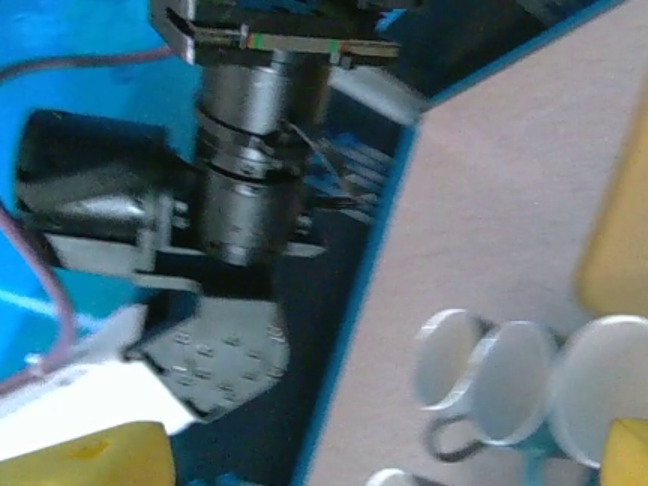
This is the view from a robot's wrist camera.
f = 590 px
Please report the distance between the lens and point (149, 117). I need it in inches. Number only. 32.5
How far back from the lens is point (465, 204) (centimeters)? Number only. 71.3
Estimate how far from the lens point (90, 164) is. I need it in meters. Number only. 0.257
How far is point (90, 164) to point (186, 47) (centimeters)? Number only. 8.0
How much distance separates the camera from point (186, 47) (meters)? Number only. 0.206
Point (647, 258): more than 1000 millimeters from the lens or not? No
